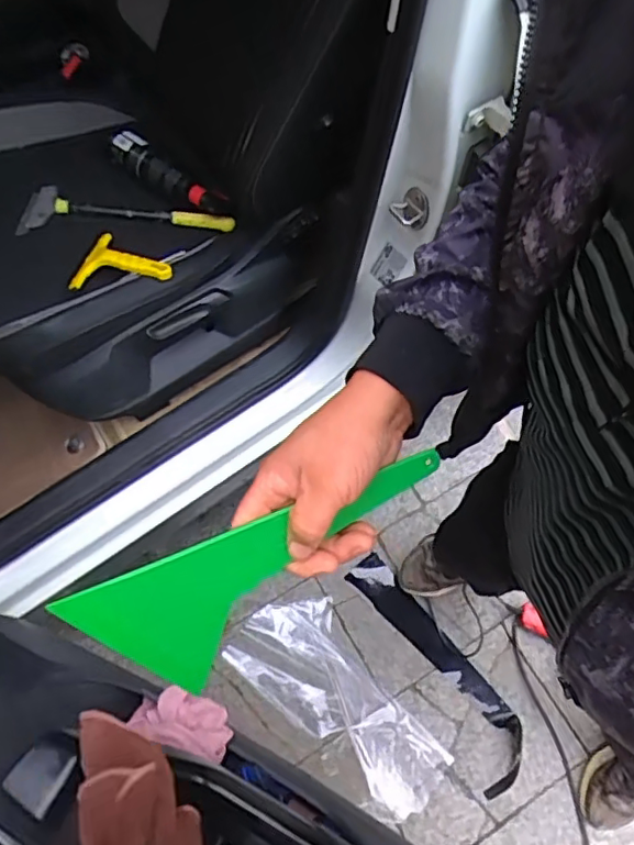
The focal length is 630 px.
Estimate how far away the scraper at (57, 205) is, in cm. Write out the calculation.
Endpoints: (19, 219), (234, 218)
True span ≈ 37.9 cm
Apparent span = √((234 - 19)² + (219 - 218)²) = 215 px
Distance from the camera = focal length · true span / apparent span = 630 · 37.9 / 215 = 111.1 cm
